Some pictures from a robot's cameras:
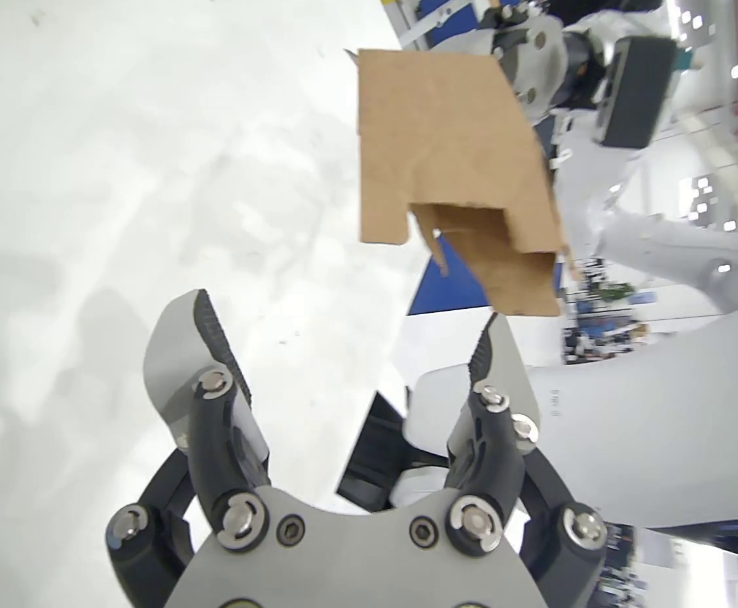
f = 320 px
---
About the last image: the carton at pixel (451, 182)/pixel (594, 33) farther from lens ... pixel (594, 33)
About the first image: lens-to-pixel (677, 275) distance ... 46.5 centimeters
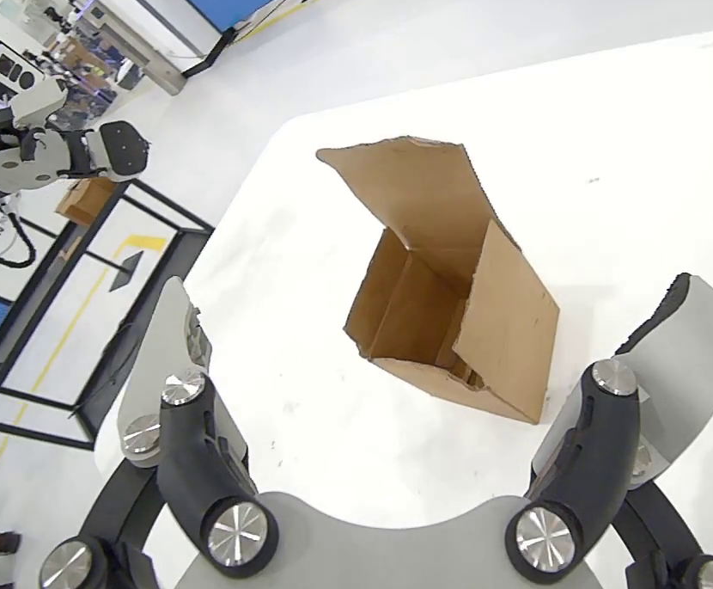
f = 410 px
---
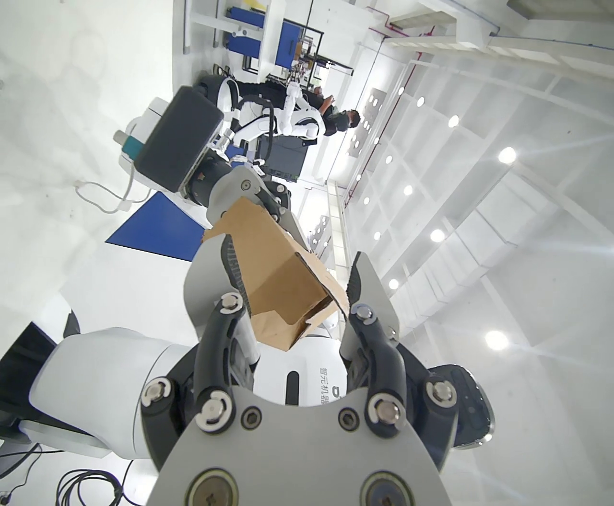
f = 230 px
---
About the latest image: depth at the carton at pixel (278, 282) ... 16.2 centimeters
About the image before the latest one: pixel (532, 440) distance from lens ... 25.4 centimeters
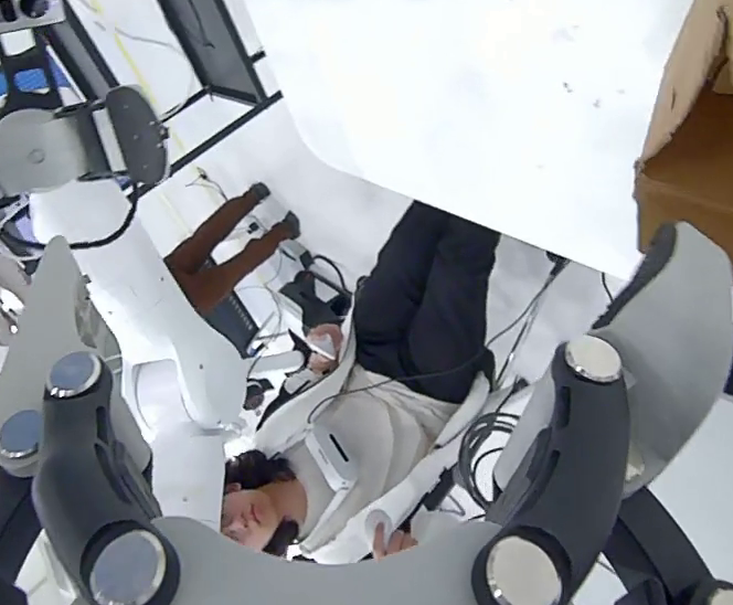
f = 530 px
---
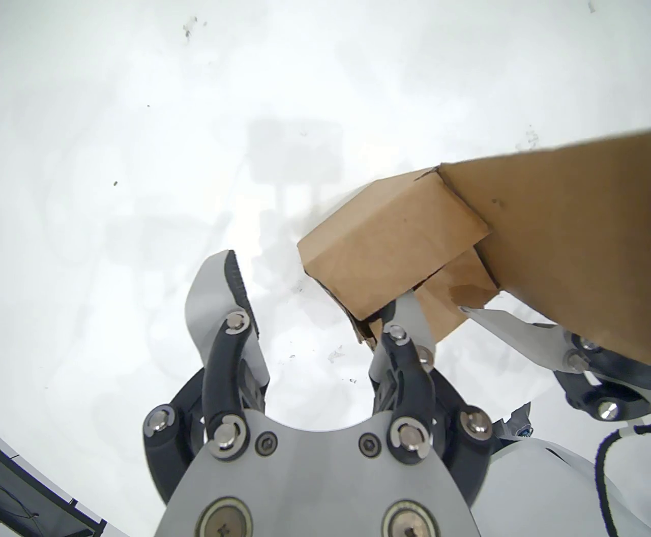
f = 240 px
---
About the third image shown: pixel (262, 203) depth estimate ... 23.1 centimeters
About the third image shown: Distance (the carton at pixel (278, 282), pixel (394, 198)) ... 709.8 centimeters
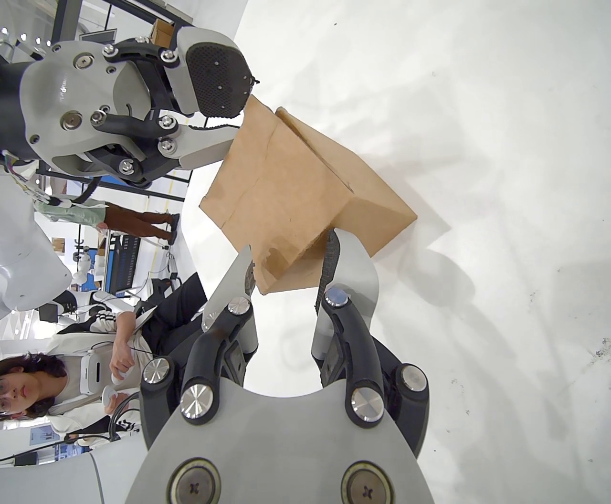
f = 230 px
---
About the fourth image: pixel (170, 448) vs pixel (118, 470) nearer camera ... pixel (118, 470)
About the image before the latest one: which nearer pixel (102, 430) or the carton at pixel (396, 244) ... the carton at pixel (396, 244)
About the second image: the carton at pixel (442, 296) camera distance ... 31.2 centimeters
